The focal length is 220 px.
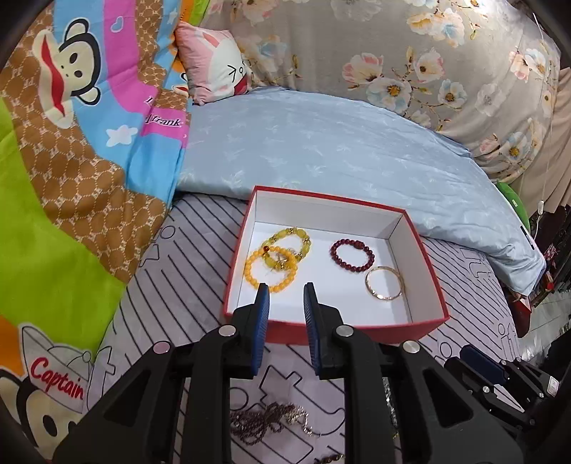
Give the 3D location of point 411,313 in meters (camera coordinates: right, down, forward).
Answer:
(0.167, 0.108, 0.243)

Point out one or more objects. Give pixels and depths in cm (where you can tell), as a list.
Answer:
- dark red bead bracelet [357,244]
- orange bead bracelet [249,272]
- pale yellow bead bracelet [306,242]
- cartoon blanket [70,178]
- red box [285,332]: 17.8 cm
- gold bangle [368,285]

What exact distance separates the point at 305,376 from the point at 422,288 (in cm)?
17.6

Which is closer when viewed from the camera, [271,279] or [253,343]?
[253,343]

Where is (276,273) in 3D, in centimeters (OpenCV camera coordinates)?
(-1.2, 5.2, 26.8)

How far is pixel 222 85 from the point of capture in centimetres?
65.4

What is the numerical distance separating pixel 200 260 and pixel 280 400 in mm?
190

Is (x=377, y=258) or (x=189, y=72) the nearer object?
(x=377, y=258)

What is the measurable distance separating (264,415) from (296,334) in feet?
0.288

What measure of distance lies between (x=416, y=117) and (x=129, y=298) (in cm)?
127.6

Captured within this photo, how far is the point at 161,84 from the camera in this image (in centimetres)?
39.8

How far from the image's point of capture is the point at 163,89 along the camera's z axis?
0.453 metres

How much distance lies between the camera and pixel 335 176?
1.280 feet

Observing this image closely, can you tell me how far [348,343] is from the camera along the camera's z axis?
0.068m

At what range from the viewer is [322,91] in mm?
881

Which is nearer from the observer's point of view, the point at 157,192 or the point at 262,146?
the point at 157,192

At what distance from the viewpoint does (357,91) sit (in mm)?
846

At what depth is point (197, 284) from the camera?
24.0 cm
